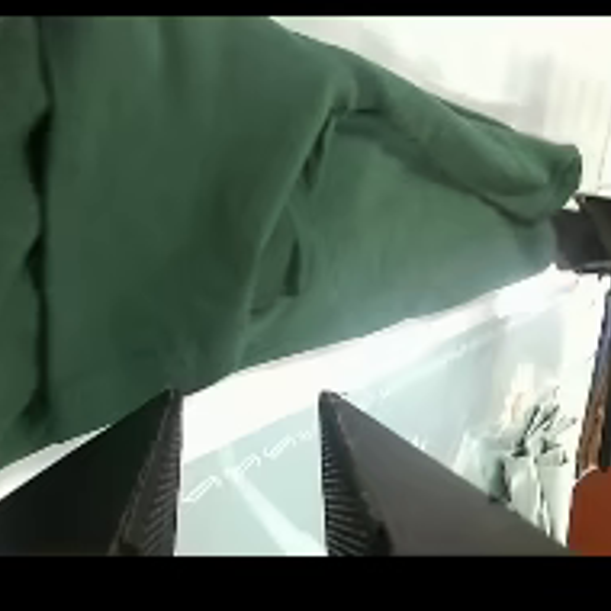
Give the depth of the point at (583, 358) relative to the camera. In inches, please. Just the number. 43.8
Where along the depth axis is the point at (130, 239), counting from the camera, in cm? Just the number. 29.4
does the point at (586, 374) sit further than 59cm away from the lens yes
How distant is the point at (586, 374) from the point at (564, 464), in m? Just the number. 0.293
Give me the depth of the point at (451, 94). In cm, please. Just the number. 52.5
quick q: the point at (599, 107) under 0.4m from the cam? no
